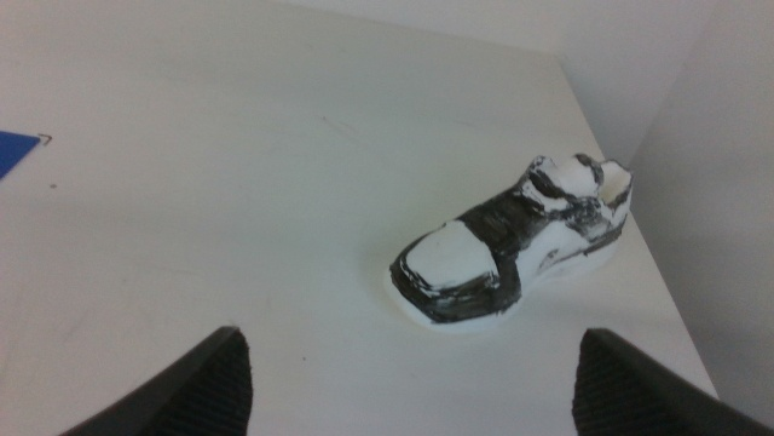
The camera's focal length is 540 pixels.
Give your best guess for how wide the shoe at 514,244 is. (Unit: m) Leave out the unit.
0.054
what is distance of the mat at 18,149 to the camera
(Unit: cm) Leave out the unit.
34.4
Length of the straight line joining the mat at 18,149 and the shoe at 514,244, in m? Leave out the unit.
0.308
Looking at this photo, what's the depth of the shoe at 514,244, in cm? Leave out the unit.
27.9
